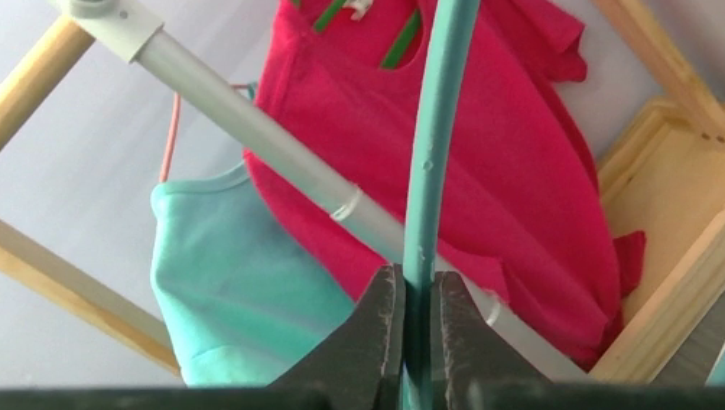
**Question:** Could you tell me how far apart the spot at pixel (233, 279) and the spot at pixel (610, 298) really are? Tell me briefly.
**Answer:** Estimated: 40 centimetres.

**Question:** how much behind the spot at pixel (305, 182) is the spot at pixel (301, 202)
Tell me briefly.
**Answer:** The spot at pixel (301, 202) sits 7 centimetres further back.

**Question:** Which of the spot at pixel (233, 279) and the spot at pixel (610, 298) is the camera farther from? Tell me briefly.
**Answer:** The spot at pixel (610, 298), by depth.

